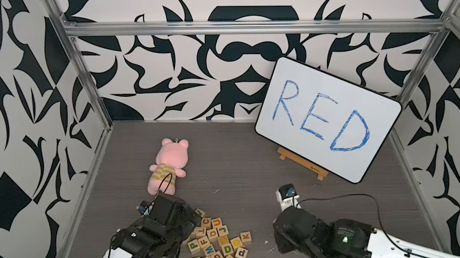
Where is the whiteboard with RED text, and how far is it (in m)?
(340, 126), 0.951 m
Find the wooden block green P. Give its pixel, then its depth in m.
(194, 246), 0.874 m
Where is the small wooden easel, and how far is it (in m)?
(322, 172), 1.019 m
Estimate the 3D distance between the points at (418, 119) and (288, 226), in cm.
82.9
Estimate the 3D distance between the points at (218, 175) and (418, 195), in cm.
71.8
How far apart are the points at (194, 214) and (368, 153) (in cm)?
56.1
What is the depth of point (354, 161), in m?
0.944
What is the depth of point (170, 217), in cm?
63.2
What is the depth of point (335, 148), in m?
0.987
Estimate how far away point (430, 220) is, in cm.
100.8
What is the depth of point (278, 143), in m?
1.087
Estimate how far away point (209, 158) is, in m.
1.106
